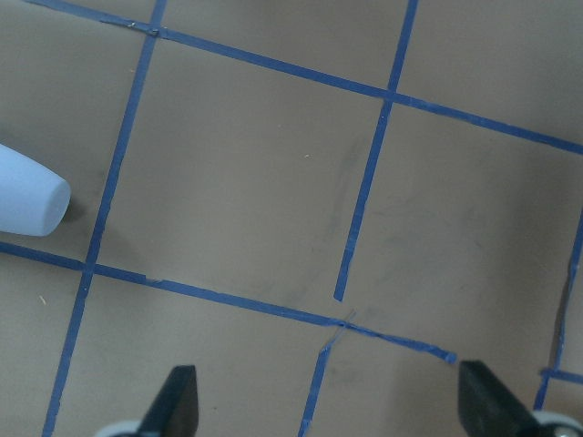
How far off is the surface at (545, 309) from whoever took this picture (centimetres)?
It's 43.9cm away.
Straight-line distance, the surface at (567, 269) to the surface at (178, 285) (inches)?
Around 15.7in.
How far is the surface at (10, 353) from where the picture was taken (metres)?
Roughly 0.402m from the viewpoint.
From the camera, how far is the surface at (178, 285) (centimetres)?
I'd say 41.2cm.
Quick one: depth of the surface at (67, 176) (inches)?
Roughly 15.8in from the viewpoint.
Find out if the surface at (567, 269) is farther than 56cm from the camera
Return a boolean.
False
